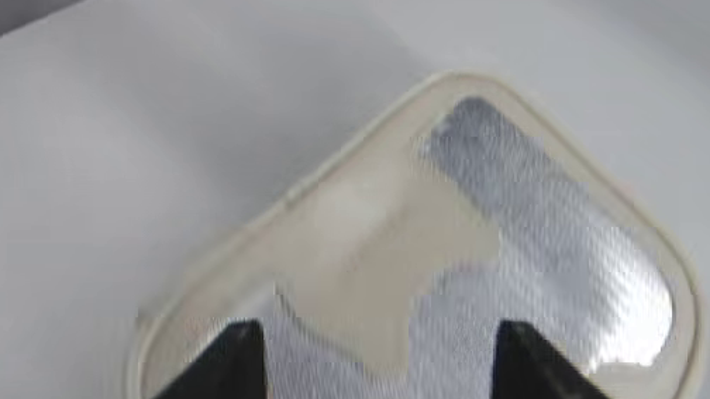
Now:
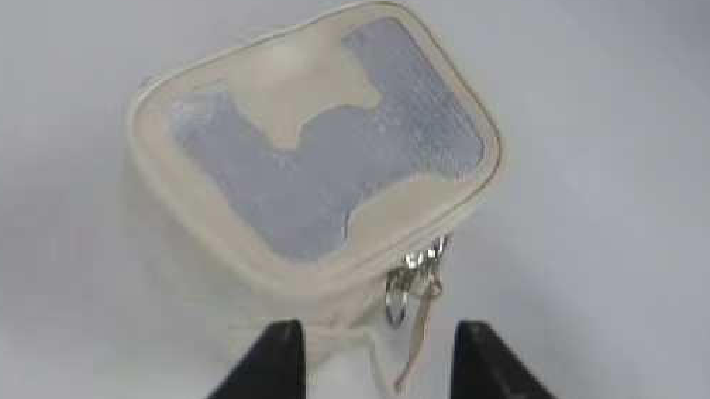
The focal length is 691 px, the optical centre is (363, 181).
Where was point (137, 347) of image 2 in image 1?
out of view
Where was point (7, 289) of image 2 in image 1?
out of view
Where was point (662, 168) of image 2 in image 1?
out of view
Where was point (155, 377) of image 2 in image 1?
out of view
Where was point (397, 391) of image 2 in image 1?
out of view
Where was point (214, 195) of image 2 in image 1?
out of view
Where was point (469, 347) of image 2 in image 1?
on the gripper
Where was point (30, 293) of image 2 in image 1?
out of view
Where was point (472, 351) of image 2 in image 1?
on the gripper
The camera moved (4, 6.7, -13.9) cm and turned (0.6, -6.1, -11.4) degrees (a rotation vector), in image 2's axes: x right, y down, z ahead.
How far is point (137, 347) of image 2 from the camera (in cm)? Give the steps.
Match in image 1: out of view, so can't triangulate
Depth by eye ≈ 42.5 cm
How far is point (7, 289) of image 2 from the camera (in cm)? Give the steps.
Match in image 1: out of view, so can't triangulate
Depth by eye ≈ 42.9 cm
